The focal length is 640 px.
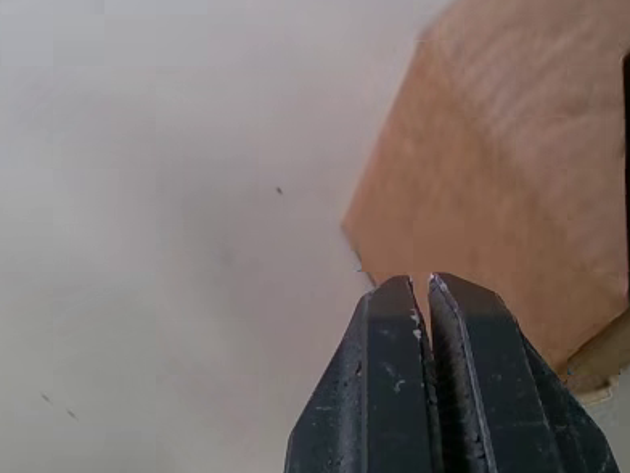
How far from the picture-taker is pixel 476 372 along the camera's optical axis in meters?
0.07

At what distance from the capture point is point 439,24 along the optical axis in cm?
12.1

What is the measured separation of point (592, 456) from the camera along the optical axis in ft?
0.20

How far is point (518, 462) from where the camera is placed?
5.7 cm

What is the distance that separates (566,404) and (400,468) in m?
0.02

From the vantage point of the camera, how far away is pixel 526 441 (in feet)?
0.20

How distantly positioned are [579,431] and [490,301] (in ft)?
0.07

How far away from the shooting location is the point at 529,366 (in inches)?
2.71

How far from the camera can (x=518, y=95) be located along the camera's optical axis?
0.361 feet

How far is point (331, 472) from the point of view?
6.1cm

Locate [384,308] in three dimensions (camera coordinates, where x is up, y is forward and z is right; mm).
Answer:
(-9, 81, 9)

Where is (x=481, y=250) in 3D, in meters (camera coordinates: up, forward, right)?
(-0.003, 0.124, 0.033)

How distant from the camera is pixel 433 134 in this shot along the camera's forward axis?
0.422ft

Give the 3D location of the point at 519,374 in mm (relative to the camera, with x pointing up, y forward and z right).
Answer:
(-15, 67, 22)
